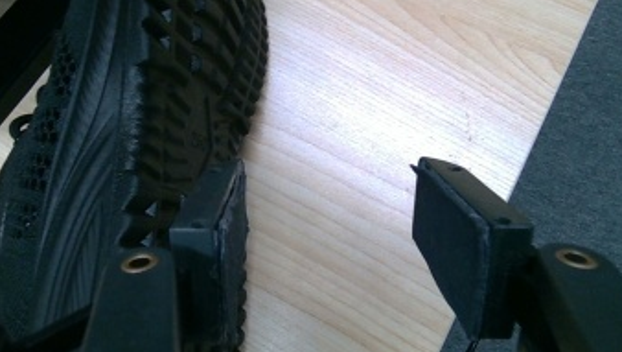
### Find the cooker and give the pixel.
I'd need a view that shows the cooker, and this one doesn't.

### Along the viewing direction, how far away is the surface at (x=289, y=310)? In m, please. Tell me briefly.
Approximately 0.190 m.

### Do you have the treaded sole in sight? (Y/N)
Y

